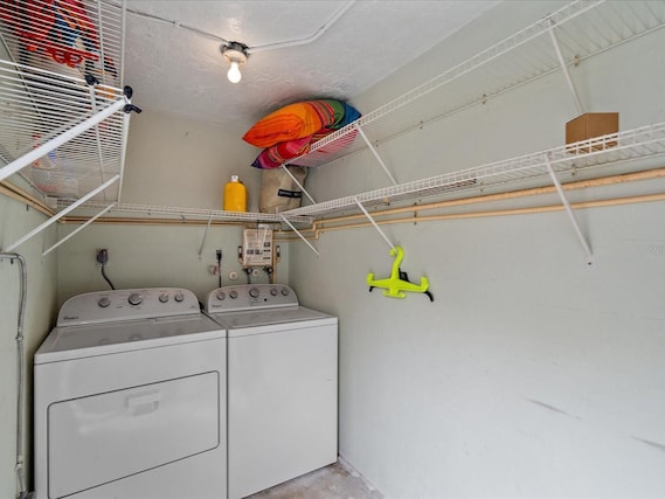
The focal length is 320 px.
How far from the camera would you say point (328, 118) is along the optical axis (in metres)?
1.99

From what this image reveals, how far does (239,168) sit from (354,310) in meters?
1.55

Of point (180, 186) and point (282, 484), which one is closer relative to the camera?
point (282, 484)

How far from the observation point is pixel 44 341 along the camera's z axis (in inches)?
60.4

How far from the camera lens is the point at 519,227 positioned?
133 cm

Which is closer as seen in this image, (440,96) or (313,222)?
(440,96)

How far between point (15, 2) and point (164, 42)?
0.88 m

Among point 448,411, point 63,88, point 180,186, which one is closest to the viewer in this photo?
point 63,88

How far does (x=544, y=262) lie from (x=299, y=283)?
6.19 feet

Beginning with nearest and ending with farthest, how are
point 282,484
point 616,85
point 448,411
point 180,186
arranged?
point 616,85
point 448,411
point 282,484
point 180,186

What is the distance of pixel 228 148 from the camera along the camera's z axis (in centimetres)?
266

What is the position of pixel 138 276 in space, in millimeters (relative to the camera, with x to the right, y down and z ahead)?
(-1433, 198, 2302)

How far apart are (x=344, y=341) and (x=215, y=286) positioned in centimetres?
114

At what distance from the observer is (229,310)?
2.32 meters

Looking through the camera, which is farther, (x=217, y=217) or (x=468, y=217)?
(x=217, y=217)

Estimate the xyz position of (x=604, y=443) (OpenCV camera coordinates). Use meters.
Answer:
(0.90, 0.65, 1.11)

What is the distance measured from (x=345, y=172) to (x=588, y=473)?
1.93 meters

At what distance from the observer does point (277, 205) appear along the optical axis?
2559 mm

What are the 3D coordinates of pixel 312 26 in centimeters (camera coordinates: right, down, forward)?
(-10, -106, 152)

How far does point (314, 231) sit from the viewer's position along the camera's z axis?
2545 mm

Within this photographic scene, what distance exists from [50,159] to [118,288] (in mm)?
1280

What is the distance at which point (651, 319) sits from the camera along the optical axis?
3.33 ft

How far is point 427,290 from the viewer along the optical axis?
1.70 metres
